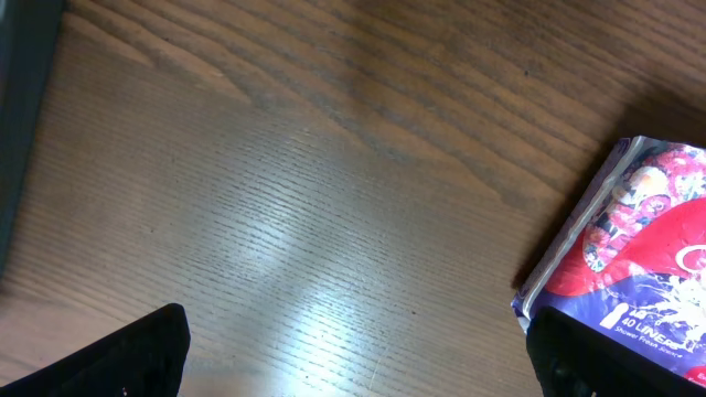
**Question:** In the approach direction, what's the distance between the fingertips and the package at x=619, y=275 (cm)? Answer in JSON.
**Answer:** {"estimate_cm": 7.2}

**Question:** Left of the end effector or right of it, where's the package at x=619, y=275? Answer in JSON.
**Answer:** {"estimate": "right"}

